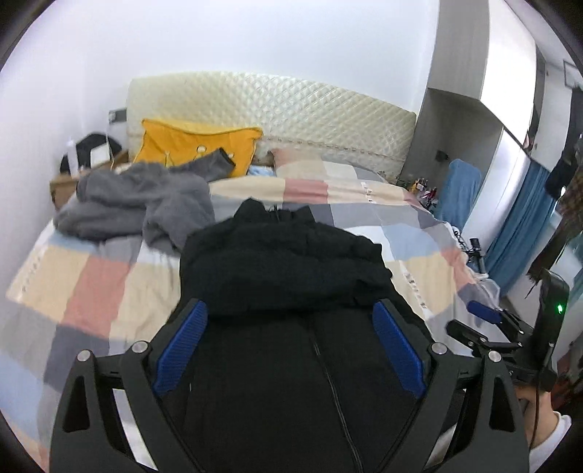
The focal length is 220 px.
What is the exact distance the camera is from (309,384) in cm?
27.4

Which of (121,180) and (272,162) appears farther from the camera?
(272,162)

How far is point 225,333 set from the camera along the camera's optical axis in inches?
13.93

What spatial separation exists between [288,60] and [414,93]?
84.3 centimetres

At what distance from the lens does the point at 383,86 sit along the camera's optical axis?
41.23 inches

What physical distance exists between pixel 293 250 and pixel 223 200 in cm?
39.9

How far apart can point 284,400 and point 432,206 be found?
1.511 metres

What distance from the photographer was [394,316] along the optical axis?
95 millimetres

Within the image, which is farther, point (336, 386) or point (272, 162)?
point (272, 162)

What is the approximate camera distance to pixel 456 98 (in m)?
0.850

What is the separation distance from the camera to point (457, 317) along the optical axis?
477 mm

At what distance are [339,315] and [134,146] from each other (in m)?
1.325

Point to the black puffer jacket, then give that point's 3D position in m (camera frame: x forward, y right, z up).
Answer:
[284, 269], at (0.401, -0.009, -0.053)

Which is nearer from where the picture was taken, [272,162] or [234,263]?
[234,263]

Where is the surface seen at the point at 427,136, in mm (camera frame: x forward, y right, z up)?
(1200, 940, 705)

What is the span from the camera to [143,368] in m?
0.058

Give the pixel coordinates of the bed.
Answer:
(91, 291)

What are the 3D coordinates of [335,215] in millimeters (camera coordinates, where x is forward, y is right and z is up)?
(792, 164, 87)

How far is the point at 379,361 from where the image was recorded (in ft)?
1.040
